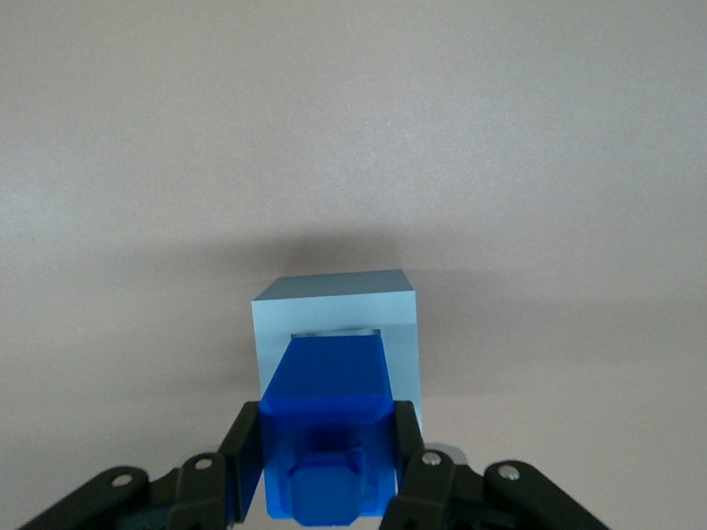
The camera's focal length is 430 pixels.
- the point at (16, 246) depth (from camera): 311 millimeters
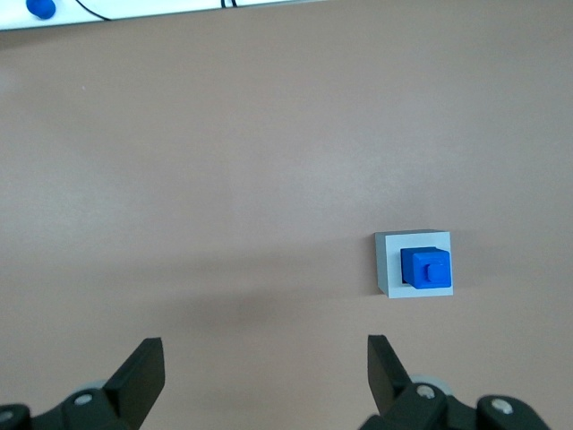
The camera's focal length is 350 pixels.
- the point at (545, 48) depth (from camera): 552 millimeters
